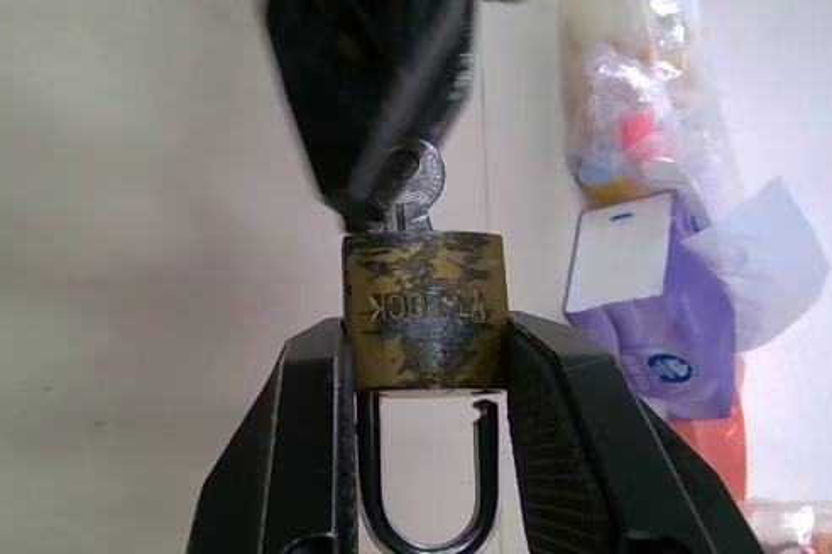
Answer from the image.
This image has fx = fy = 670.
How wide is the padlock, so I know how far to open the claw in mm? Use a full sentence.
The breadth of the padlock is about 23 mm.
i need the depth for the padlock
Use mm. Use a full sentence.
From the lens, the padlock is about 95 mm away.
